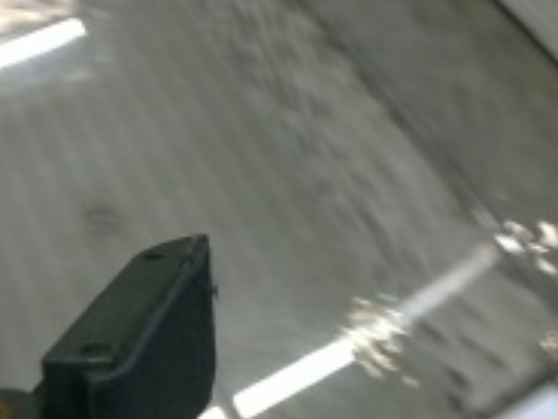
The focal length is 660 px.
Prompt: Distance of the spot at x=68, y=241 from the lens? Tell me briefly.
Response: 234 millimeters from the camera.

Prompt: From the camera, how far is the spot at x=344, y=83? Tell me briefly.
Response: 192 millimeters, roughly.

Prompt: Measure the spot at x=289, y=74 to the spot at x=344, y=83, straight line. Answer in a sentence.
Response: It's about 39 millimeters.

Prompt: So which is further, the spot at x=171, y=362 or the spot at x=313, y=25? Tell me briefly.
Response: the spot at x=313, y=25

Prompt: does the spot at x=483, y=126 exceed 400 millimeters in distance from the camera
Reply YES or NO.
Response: NO

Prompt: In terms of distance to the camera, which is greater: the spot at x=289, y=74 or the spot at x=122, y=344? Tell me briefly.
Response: Farther: the spot at x=289, y=74

